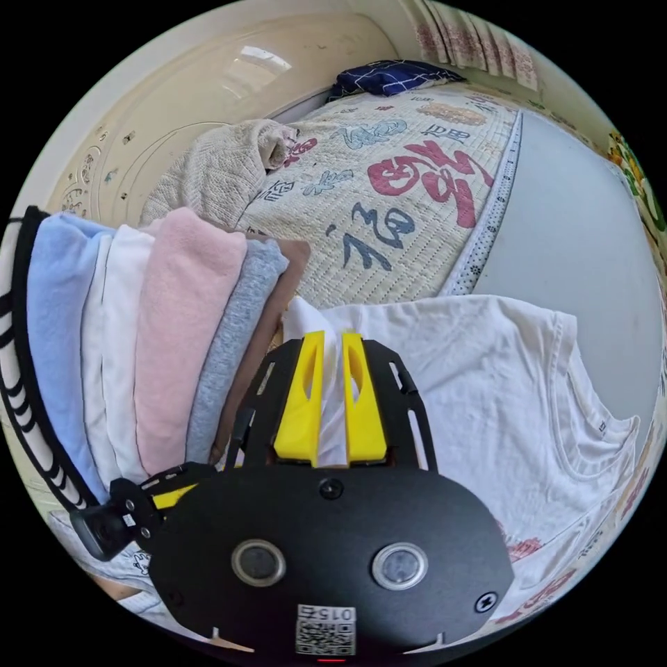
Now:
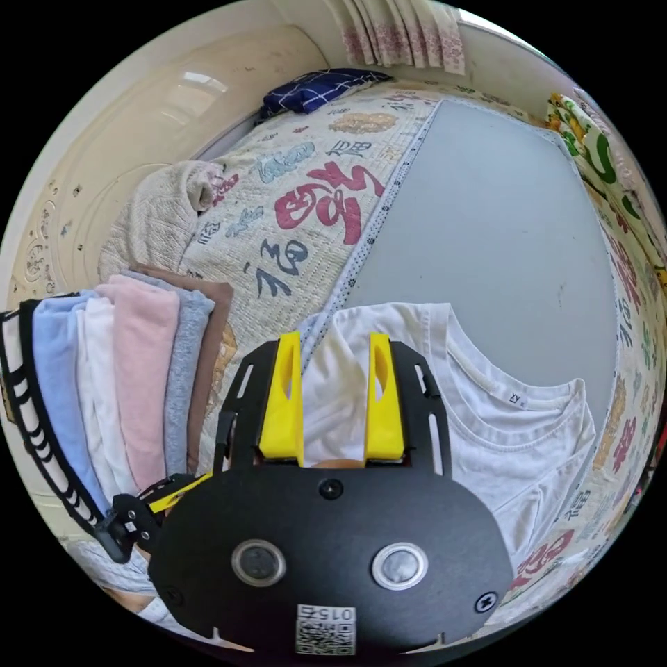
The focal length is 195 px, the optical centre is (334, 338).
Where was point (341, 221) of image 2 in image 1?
[453, 201]
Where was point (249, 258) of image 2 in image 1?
[334, 220]
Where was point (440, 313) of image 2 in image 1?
[570, 325]
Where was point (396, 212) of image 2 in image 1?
[514, 207]
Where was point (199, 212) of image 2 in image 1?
[268, 170]
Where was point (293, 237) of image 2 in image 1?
[396, 206]
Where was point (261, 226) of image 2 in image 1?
[351, 188]
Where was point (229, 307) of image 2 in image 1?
[302, 273]
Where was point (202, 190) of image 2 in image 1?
[275, 147]
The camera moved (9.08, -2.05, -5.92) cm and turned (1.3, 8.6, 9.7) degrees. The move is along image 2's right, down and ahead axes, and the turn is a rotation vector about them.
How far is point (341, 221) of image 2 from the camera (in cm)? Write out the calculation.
Same point in image 1: (453, 201)
Lens distortion: too large to triangulate
Estimated depth ~ 29.5 cm
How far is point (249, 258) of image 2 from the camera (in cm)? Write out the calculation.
Same point in image 1: (334, 220)
Lens distortion: too large to triangulate
Estimated depth ~ 33.2 cm
